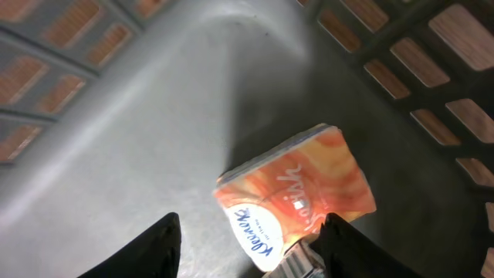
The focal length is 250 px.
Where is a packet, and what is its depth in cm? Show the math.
Position in the image: (301, 182)
Edge pixels: (233, 230), (356, 163)
Span in the image = √((356 − 233)² + (230 − 163)²) = 140 px
Real span ≈ 7.0 cm
Distance from the camera = focal length × real span / span in the image = 250 × 7.0 / 140 = 12.5 cm
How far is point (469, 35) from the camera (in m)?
0.083
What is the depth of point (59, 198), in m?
0.155
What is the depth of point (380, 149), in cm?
15.1
